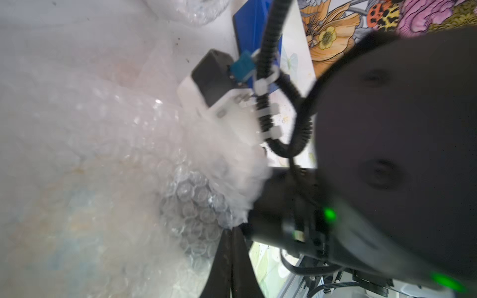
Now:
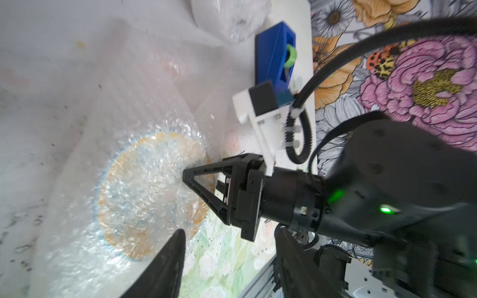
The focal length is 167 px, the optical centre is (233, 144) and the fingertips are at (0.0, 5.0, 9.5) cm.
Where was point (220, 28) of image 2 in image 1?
[174, 5]
